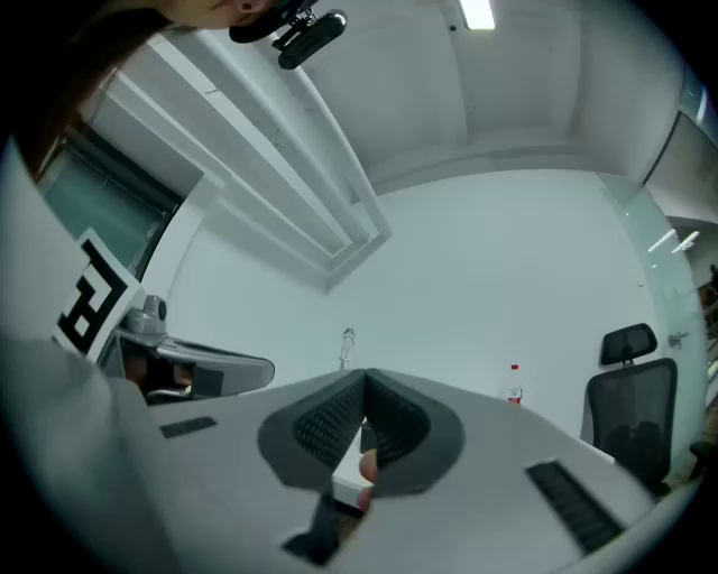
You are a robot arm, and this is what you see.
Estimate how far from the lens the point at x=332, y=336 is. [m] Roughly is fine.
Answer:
It's about 1.13 meters away.
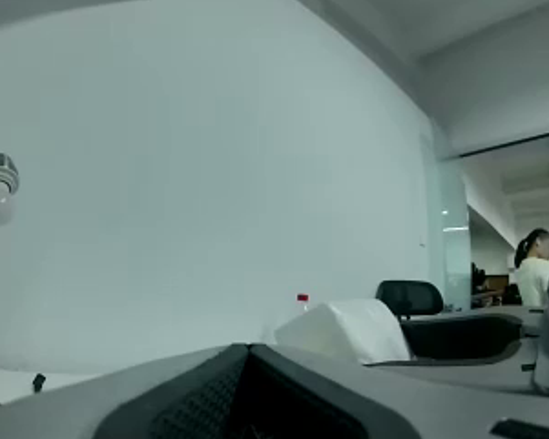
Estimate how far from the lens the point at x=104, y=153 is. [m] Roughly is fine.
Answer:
It's about 0.60 meters away.
